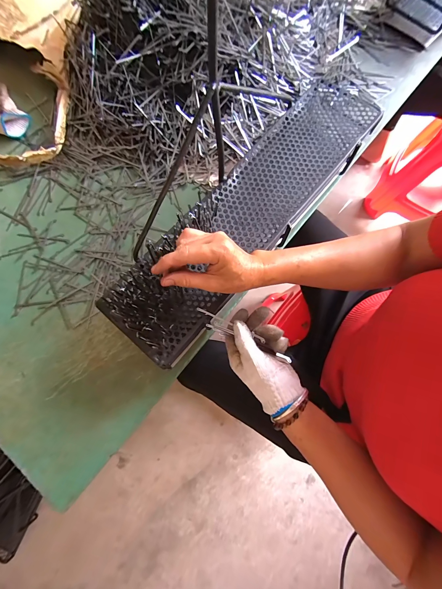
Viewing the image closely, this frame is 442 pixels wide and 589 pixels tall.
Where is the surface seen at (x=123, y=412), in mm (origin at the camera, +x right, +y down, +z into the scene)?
(-164, 198, 411)

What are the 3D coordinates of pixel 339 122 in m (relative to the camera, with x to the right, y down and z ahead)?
(0.228, -0.330, 0.469)

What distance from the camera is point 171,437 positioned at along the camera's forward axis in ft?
3.160

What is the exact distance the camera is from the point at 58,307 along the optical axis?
0.457 metres

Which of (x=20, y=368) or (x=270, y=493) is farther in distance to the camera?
(x=270, y=493)

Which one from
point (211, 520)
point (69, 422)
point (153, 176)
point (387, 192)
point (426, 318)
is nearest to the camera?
point (426, 318)

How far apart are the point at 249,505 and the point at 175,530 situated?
0.279 m

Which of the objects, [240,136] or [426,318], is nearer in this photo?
[426,318]

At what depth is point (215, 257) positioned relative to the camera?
265 millimetres

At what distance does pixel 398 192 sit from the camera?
1044mm

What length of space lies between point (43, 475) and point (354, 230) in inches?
54.50

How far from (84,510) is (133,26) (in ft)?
4.587

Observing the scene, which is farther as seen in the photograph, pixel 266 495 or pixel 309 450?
pixel 266 495

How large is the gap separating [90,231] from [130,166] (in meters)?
0.169

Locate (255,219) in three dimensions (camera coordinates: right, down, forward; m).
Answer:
(0.058, -0.126, 0.413)

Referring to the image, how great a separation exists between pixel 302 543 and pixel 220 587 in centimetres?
33.0

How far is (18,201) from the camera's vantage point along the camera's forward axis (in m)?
0.520

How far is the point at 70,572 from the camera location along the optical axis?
0.869m

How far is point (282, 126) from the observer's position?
0.462 m

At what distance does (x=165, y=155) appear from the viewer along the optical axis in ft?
1.720

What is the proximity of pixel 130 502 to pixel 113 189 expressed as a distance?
3.501 ft

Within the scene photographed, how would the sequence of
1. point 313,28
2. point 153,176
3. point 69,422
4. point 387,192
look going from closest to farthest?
point 69,422 → point 153,176 → point 313,28 → point 387,192

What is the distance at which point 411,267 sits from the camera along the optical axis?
1.029 ft
